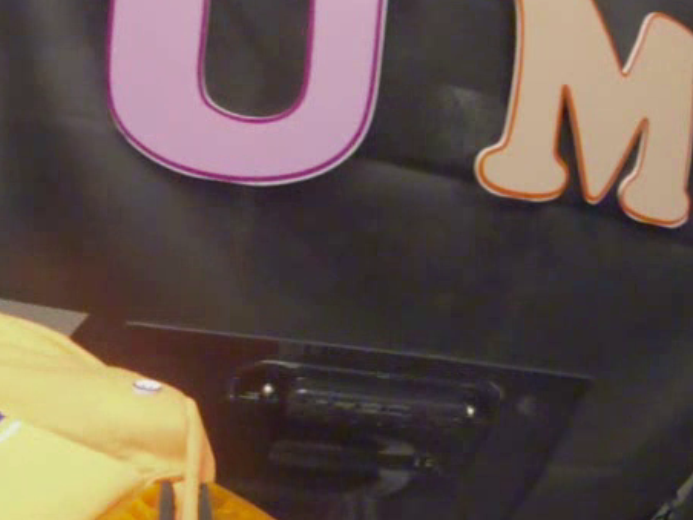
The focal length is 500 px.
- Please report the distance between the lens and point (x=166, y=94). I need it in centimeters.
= 46.8
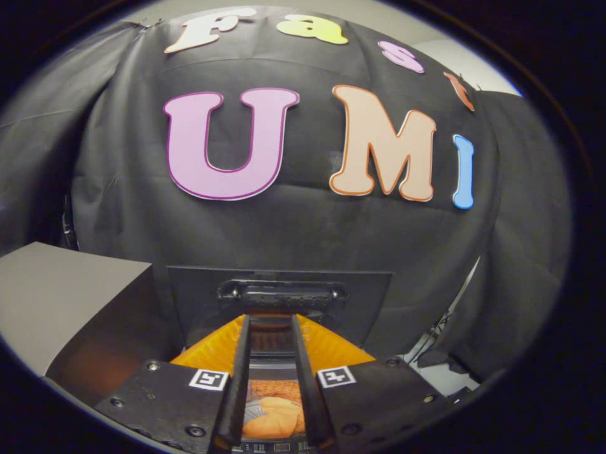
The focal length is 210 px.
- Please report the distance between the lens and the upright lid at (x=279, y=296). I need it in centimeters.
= 29.8
